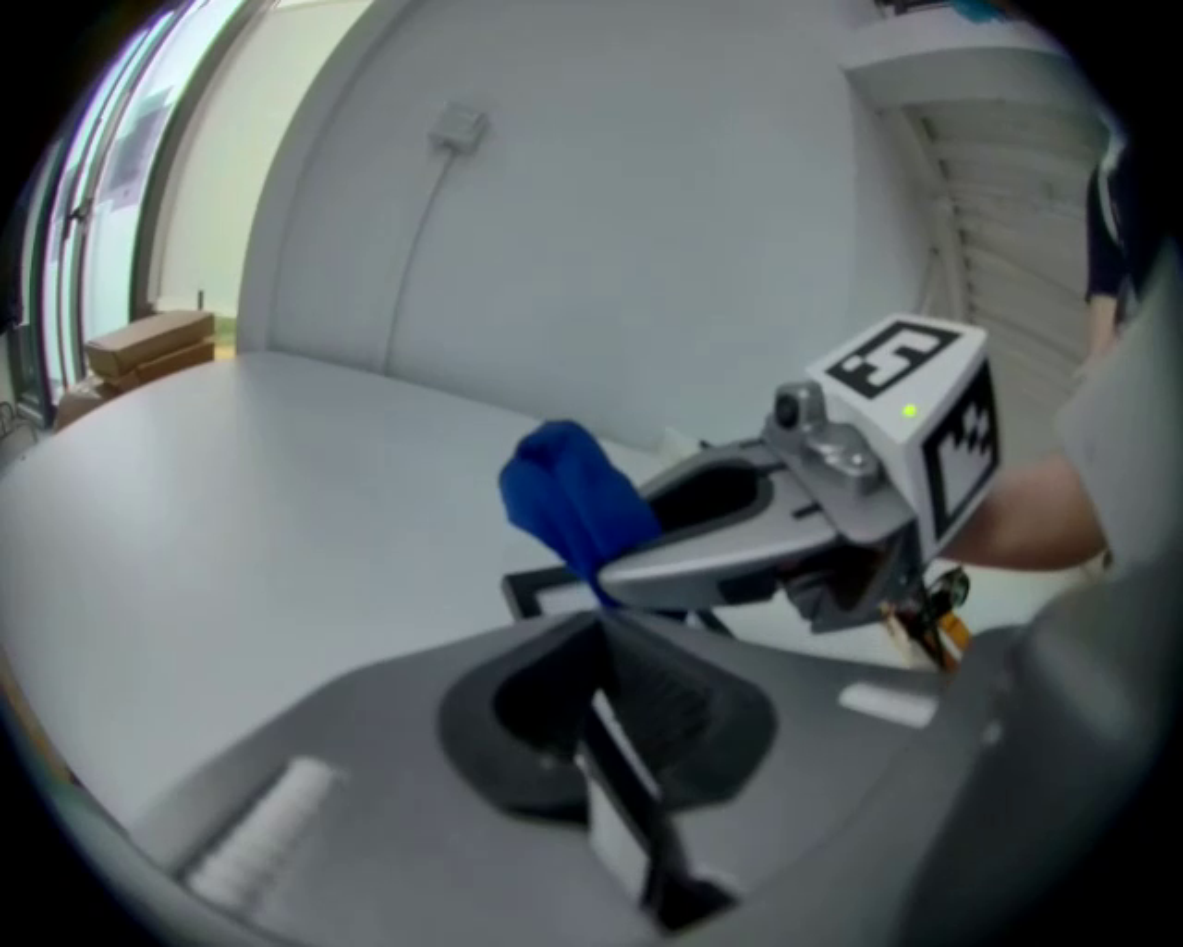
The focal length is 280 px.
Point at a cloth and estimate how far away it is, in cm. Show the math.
Position in the image: (573, 496)
Opposite edges: (516, 448), (630, 550)
Apparent span = sqrt((630 - 516)**2 + (550 - 448)**2) = 153 px
Physical span ~ 6.9 cm
Distance from the camera = focal length * physical span / apparent span = 280 * 6.9 / 153 = 12.6 cm
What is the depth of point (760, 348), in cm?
66.5
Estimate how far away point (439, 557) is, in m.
0.179
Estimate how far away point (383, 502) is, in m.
0.199
